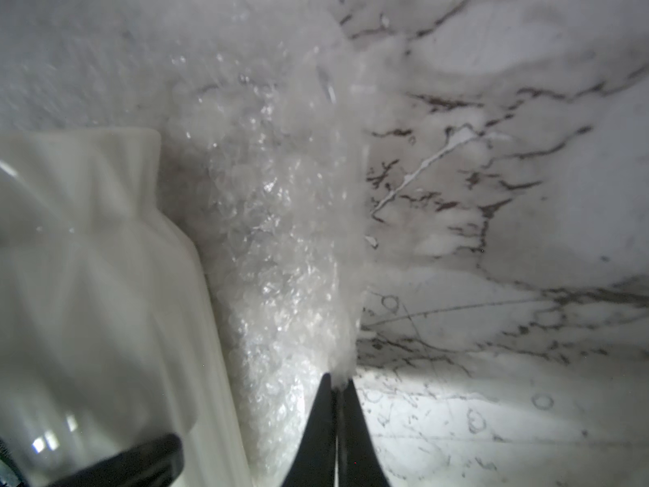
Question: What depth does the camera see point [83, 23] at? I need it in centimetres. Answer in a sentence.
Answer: I'd say 9.3cm.

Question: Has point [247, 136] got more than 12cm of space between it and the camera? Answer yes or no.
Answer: no

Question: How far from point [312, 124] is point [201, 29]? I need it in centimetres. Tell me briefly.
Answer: Looks like 4.2cm.

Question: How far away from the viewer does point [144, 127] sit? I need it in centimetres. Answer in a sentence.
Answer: Point [144, 127] sits about 9.6cm away.

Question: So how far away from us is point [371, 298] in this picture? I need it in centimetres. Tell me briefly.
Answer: Looks like 9.0cm.

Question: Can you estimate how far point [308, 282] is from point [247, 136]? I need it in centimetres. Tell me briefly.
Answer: Straight line: 4.9cm.

